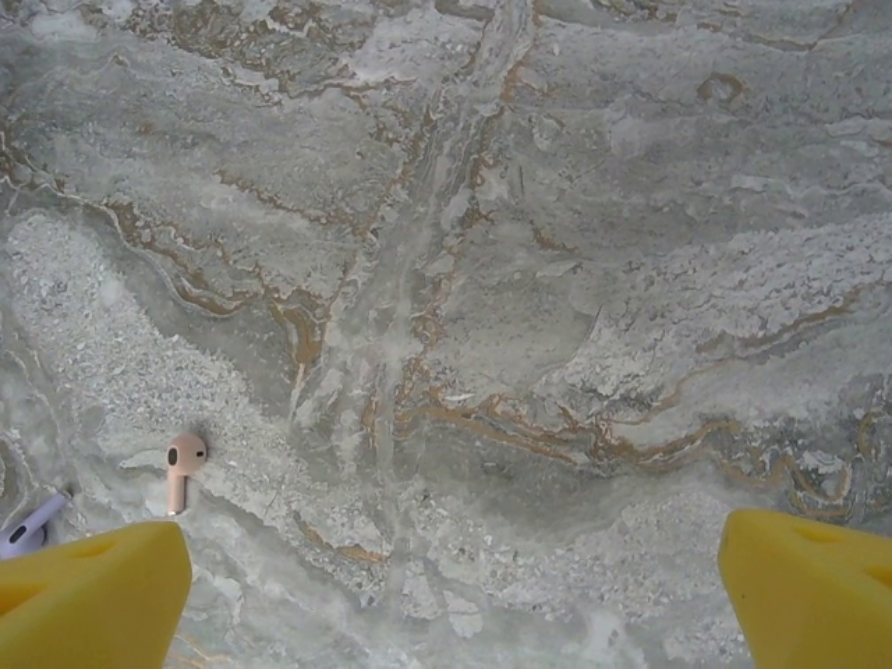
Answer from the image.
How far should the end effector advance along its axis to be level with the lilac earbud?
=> 9.3cm
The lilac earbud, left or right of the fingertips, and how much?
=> Left 17.1cm
